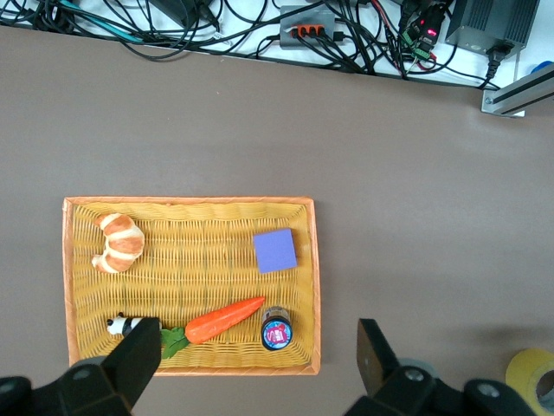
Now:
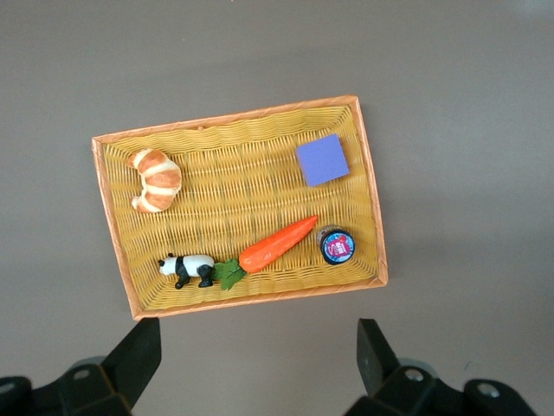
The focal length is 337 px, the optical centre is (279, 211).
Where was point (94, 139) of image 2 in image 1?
[67, 199]
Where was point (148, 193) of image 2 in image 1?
[109, 255]
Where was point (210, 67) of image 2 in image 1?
[189, 146]
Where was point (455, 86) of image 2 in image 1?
[403, 197]
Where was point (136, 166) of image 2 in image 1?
[102, 228]
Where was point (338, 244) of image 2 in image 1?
[276, 332]
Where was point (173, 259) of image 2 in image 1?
[122, 319]
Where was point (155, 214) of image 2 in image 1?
[113, 274]
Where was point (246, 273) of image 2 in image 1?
[190, 343]
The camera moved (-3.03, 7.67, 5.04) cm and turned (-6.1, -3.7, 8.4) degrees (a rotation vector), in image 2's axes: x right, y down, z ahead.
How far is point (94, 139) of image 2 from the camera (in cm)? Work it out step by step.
Same point in image 1: (67, 199)
Lens distortion: small
Corrected for the turn = (67, 199) rotated by (6.1, 3.7, -8.4) degrees = (93, 193)
Disparity in y = 193 − 139 = 54 px
Pixels from centre = 193 − 211 = -18 px
Depth = (focal length × move down − pixels from centre × move ahead) ÷ disparity = (337 × 7.67 − (-18) × 5.04) ÷ 54 = (2584.79 − (-90.72)) ÷ 54 = 2675.51 ÷ 54 = 49.5 cm
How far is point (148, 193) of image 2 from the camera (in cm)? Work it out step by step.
Same point in image 1: (109, 255)
Lens distortion: small
Corrected for the turn = (109, 255) rotated by (6.1, 3.7, -8.4) degrees = (142, 240)
Disparity in y = 240 − 193 = 47 px
Pixels from centre = 240 − 211 = 29 px
Depth = (focal length × move down − pixels from centre × move ahead) ÷ disparity = (337 × 7.67 − 29 × 5.04) ÷ 47 = (2584.79 − 146.16) ÷ 47 = 2438.63 ÷ 47 = 51.9 cm
